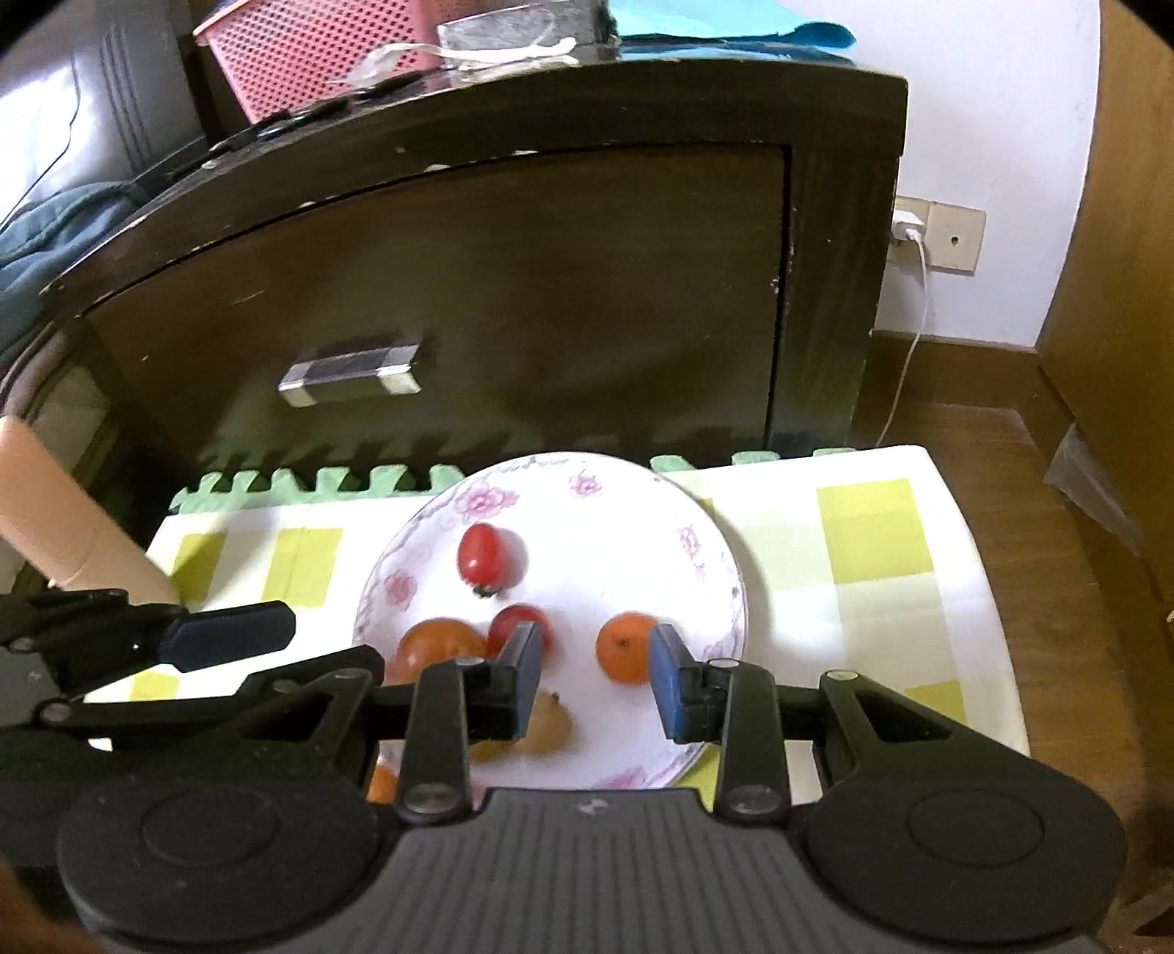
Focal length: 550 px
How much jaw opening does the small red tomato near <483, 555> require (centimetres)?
about 2.6 cm
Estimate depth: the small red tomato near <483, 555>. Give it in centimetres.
about 26.6 cm
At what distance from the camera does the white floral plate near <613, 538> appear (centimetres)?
about 27.8 cm
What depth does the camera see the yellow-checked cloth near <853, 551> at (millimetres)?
about 258 mm
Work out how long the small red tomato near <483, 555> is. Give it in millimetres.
about 37 mm
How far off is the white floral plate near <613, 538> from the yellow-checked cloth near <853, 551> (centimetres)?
about 12.5 cm
